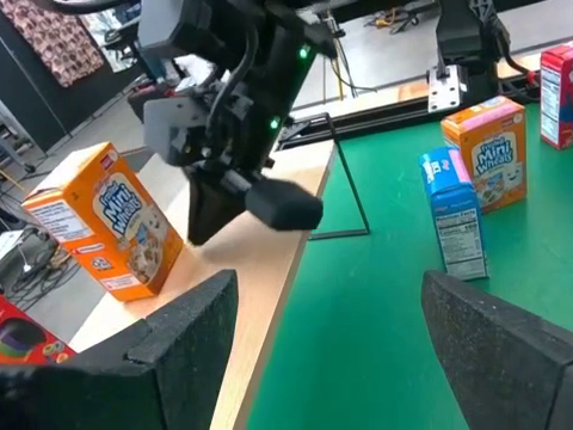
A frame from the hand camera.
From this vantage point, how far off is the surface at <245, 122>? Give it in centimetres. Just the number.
30.2
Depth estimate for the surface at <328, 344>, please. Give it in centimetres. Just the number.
41.2
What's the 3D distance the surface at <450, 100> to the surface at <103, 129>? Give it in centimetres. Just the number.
514.0
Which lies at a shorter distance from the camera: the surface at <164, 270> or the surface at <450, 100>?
surface at <164, 270>
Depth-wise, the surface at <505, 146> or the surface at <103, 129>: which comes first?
surface at <505, 146>
